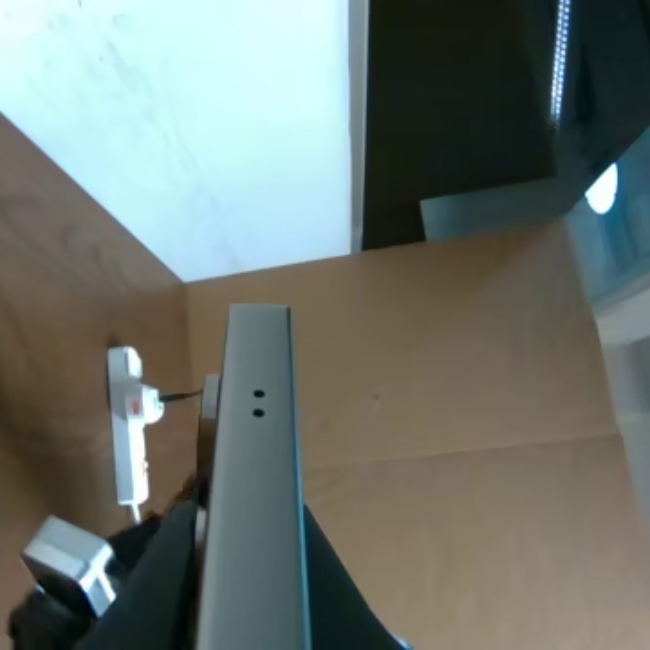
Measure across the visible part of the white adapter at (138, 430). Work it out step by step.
True size: about 20.2 cm
Edges: (132, 350), (144, 499)
Apparent size = sqrt((144 - 132)^2 + (499 - 350)^2) = 149 px
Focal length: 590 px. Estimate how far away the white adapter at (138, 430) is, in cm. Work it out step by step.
Depth = focal length * true size / apparent size = 590 * 20.2 / 149 = 80.0 cm
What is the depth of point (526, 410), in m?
1.055
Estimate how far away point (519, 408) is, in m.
1.059
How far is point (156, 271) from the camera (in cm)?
108.0
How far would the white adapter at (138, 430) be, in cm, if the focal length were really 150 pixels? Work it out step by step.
Depth = focal length * true size / apparent size = 150 * 20.2 / 149 = 20.3 cm
